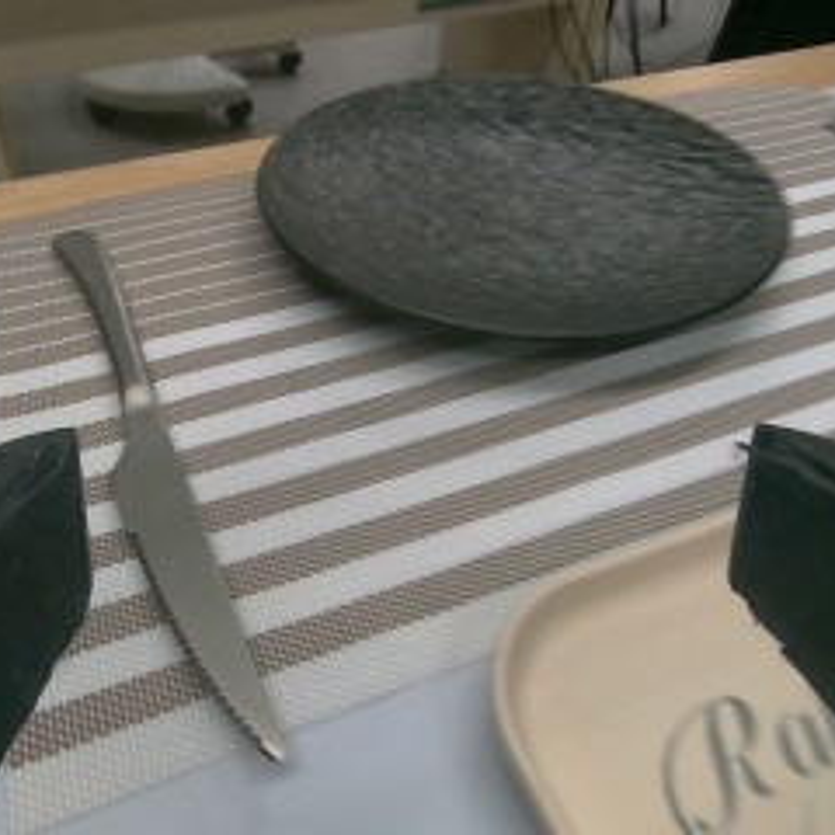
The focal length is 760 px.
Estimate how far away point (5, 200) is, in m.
0.390
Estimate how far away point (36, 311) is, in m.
0.283
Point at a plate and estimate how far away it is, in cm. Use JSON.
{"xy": [523, 200], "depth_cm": 32.0}
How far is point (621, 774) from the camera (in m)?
0.160
